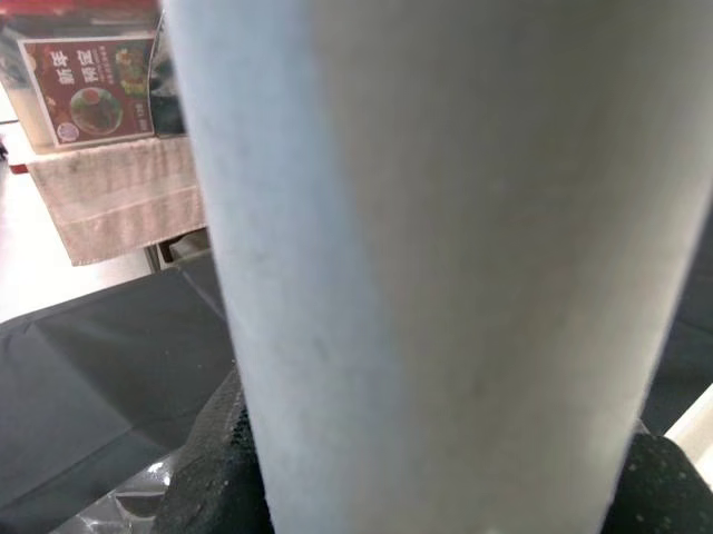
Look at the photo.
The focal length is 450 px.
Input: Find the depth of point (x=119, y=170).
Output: 790 millimeters
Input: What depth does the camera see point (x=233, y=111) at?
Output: 48 millimeters
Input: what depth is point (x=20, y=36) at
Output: 677 millimeters
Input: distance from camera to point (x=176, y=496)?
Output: 60 millimeters
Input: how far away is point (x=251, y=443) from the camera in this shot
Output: 65 millimeters
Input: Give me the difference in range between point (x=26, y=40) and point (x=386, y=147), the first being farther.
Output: 639 millimeters
